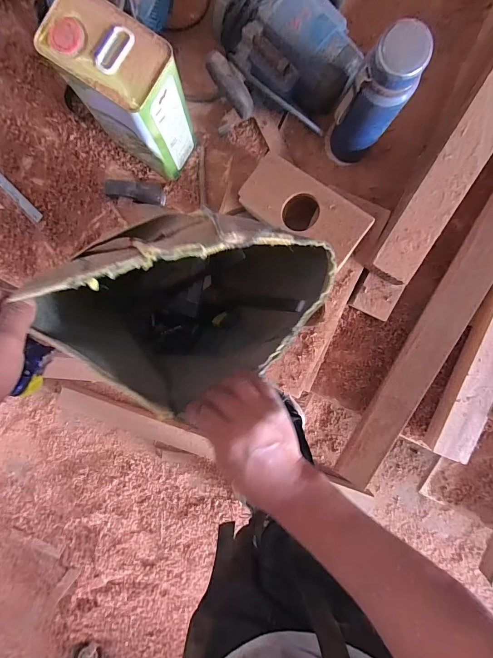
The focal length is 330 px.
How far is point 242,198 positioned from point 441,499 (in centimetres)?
79.3

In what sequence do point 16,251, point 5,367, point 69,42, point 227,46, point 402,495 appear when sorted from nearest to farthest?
point 5,367 → point 69,42 → point 227,46 → point 16,251 → point 402,495

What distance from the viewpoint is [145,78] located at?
444 millimetres

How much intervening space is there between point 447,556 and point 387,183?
1.502m

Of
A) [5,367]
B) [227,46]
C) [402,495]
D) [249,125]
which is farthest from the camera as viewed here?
[402,495]

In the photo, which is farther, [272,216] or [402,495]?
[402,495]

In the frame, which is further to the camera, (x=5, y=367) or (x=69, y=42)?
(x=69, y=42)

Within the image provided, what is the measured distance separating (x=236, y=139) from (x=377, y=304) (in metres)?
0.441

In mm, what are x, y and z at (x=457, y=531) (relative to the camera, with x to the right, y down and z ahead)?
(854, 821, 1328)

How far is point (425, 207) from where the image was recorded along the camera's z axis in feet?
1.829

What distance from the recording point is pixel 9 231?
2.396 ft

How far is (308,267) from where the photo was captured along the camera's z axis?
0.501 m

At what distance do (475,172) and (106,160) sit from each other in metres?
0.703

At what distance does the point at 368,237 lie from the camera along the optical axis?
635 mm

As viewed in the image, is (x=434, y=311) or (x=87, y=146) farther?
(x=87, y=146)

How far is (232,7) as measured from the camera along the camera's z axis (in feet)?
1.739

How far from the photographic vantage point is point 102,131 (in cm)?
68.7

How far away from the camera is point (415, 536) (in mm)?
1335

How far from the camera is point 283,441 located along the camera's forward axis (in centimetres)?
31.6

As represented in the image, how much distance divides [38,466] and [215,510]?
29.32 inches

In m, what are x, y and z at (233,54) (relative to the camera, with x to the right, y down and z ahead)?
(-0.022, -0.475, 0.568)

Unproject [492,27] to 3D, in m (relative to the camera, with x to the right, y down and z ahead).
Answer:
(0.445, -0.546, 0.594)

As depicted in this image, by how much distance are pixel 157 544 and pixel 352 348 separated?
120.8 centimetres
